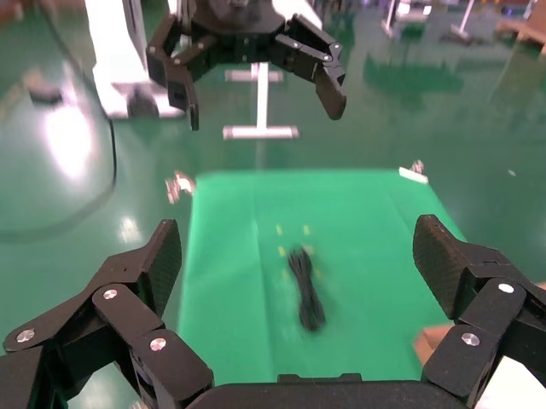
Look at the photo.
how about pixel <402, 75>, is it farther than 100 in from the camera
No

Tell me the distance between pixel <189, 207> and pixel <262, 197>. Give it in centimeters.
About 16.3 cm

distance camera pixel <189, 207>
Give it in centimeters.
About 82.8 cm

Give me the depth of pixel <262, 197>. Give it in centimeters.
About 83.2 cm

